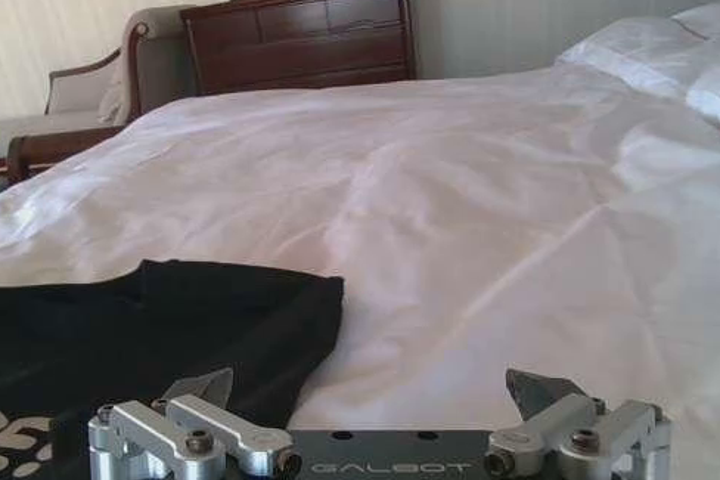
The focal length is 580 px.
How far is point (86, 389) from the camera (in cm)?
40.1
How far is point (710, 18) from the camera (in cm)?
122.2
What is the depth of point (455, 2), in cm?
308.9
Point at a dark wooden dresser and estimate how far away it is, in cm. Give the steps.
Position in the image: (341, 33)
Opposite edges: (193, 49), (410, 25)
Size in the image = √((410 - 193)² + (49 - 25)²) = 218 px
True size ≈ 111.3 cm
Depth = focal length × true size / size in the image = 580 × 111.3 / 218 = 296.1 cm
